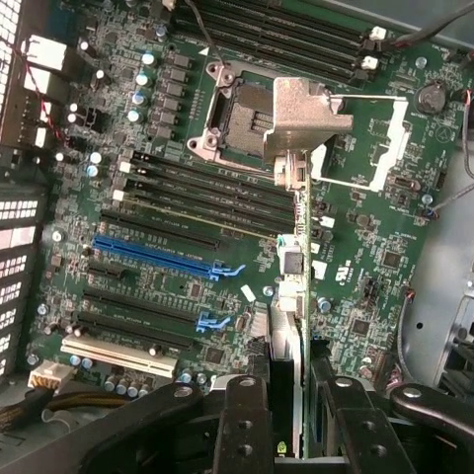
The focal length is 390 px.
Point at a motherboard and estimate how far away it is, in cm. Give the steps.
Position in the image: (189, 237)
Opposite edges: (50, 183), (430, 217)
Apparent size = √((430 − 50)² + (217 − 183)²) = 382 px
Real size ≈ 28.8 cm
Depth = focal length × real size ÷ apparent size = 390 × 28.8 ÷ 382 = 29.4 cm
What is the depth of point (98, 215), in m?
0.293
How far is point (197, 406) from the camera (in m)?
0.097
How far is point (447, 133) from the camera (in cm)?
29.5
